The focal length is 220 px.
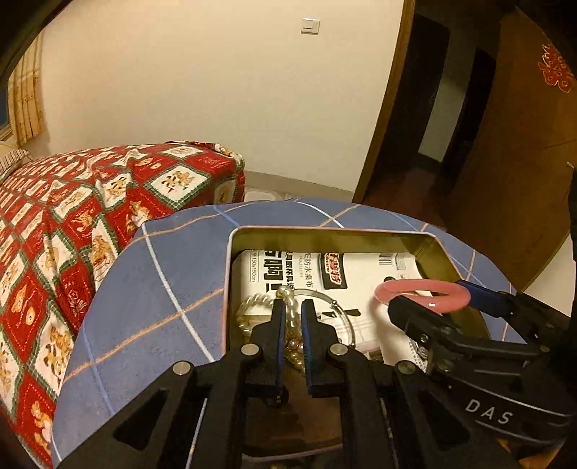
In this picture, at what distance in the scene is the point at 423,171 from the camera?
7.761 ft

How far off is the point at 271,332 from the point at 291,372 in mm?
72

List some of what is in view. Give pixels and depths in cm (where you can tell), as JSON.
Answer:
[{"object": "silver bangle", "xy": [343, 318]}, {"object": "open metal tin", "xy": [325, 233], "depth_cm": 17.8}, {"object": "open door", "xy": [505, 144]}, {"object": "red patterned cover", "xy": [90, 202]}, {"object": "blue checked cloth", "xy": [162, 289], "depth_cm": 16.0}, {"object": "pearl necklace", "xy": [289, 318]}]

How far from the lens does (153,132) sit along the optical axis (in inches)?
45.33

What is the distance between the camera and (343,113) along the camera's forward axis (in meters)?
1.009

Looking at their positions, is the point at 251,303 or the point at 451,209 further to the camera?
the point at 451,209

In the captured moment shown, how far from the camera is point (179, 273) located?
0.175 m

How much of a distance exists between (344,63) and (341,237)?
1.135 metres

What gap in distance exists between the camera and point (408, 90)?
1883 millimetres

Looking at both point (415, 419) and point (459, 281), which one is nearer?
point (415, 419)

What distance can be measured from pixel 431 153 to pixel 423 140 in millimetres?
242

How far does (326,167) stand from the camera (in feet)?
4.136

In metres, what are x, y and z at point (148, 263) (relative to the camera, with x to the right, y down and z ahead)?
(-0.128, 0.014, 0.170)

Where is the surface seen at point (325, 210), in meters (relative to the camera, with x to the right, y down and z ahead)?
(0.042, -0.046, 0.264)

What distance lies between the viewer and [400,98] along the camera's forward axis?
1.988 metres

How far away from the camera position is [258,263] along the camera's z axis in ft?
0.607

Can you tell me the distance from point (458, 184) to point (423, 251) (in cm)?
166.9

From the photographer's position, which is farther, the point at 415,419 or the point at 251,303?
the point at 251,303
